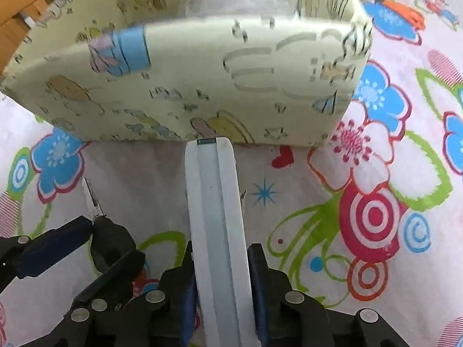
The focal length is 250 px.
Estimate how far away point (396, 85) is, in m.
0.16
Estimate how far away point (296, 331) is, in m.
0.07
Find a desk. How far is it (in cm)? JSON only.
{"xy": [426, 195], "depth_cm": 13.2}
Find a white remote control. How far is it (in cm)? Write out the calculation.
Position in the image: (216, 234)
Edge pixels: (195, 281), (249, 273)
Size in the image = sqrt((249 - 195)^2 + (281 - 273)^2) = 55 px
Physical size: about 2.0 cm
Depth = focal length * physical size / size in the image = 250 * 2.0 / 55 = 9.1 cm
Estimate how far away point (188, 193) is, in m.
0.09
